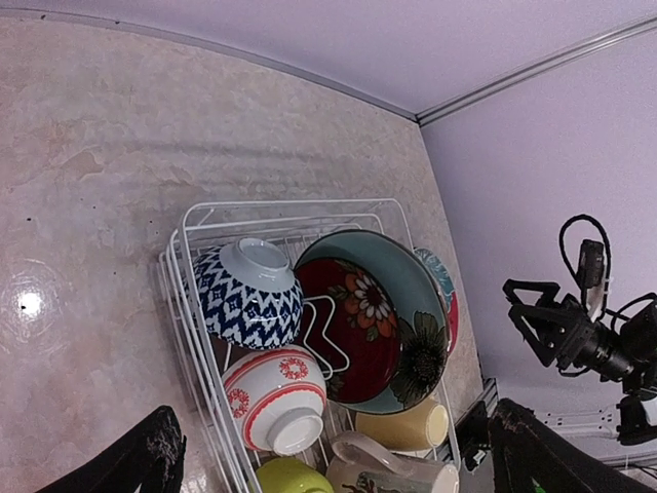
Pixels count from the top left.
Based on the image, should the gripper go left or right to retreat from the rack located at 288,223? right
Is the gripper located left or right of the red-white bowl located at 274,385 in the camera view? right
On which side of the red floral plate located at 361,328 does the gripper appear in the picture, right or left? left
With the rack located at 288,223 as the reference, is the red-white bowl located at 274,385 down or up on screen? down
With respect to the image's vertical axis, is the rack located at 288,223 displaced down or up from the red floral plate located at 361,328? up
